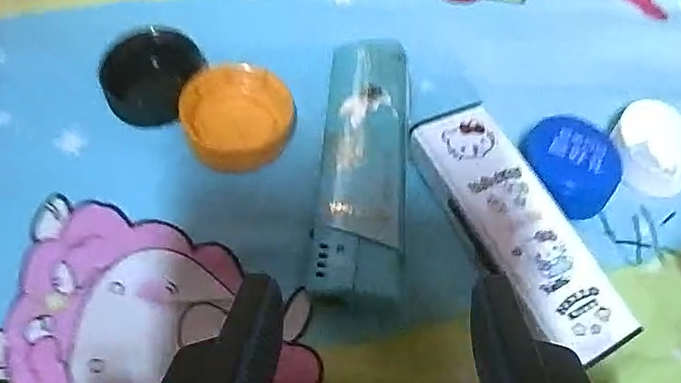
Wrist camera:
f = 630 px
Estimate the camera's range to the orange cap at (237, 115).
Roughly 16.5 centimetres

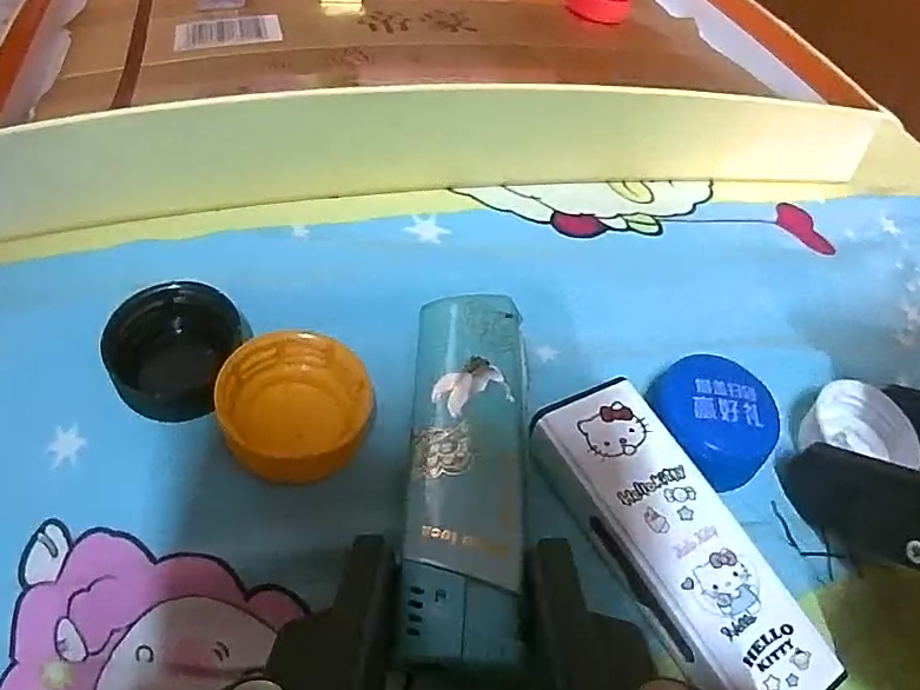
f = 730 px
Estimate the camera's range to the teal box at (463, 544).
Roughly 12.0 centimetres

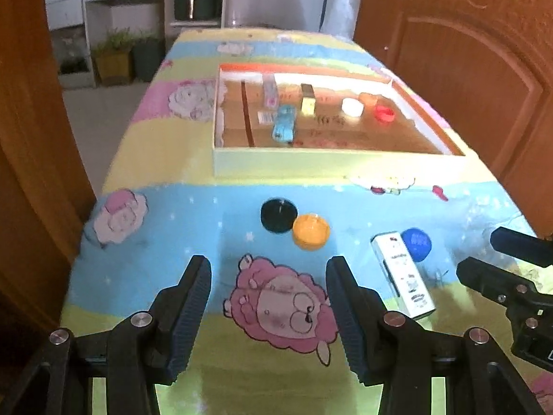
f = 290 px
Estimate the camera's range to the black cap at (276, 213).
Roughly 23.9 centimetres

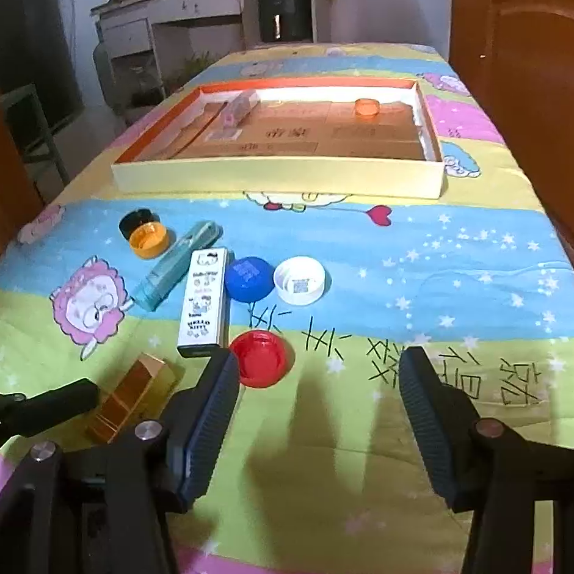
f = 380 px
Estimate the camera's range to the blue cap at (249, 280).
Roughly 22.2 centimetres

